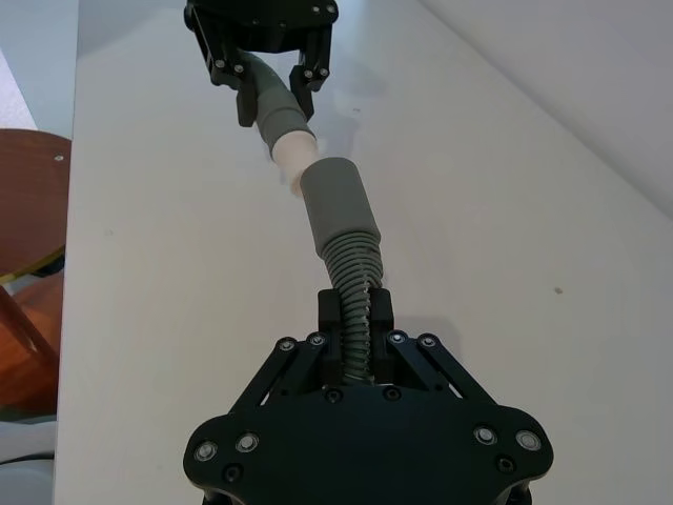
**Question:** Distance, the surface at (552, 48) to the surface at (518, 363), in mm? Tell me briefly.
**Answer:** I'd say 390 millimeters.

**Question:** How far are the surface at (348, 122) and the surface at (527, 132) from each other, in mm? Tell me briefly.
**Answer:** About 193 millimeters, straight-line.

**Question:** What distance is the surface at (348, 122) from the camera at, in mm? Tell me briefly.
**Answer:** Maybe 444 millimeters.

